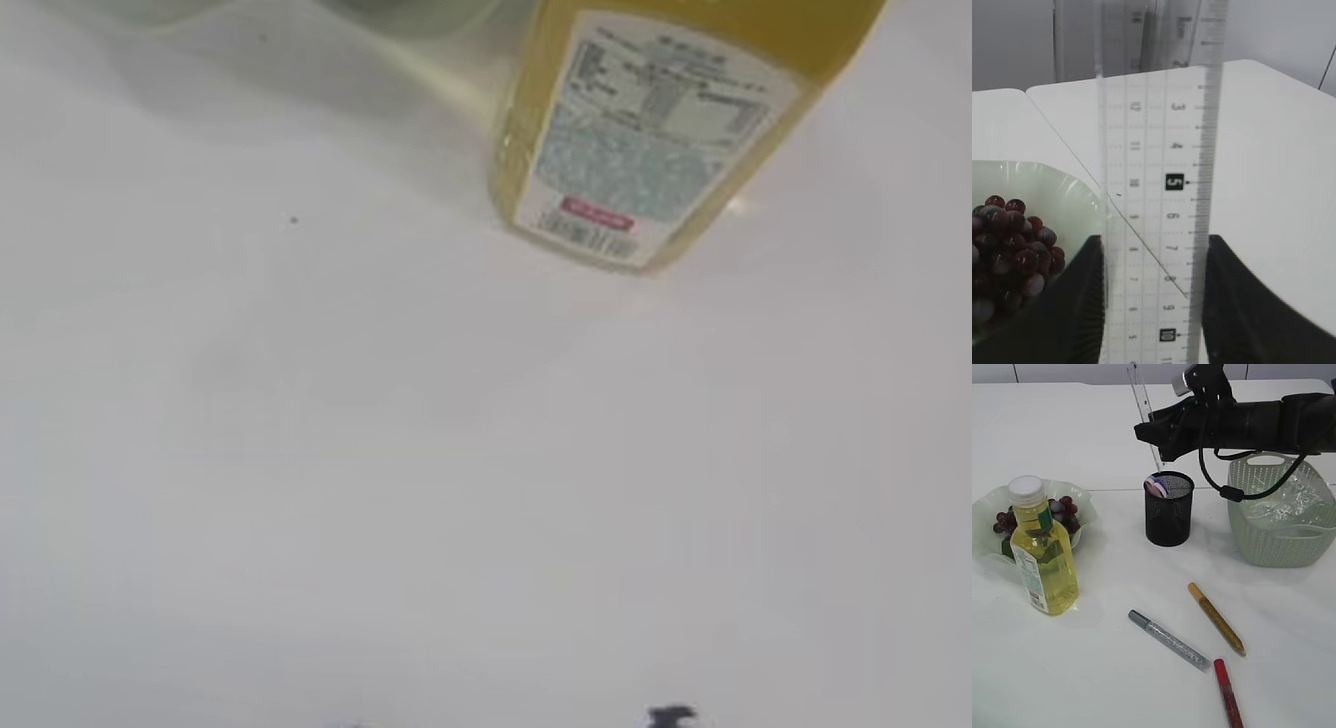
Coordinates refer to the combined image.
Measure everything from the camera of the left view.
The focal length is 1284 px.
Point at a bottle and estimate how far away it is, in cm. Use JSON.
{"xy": [695, 55], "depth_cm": 22.9}
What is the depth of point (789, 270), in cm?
35.3
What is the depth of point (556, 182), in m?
0.300
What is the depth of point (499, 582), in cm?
33.3
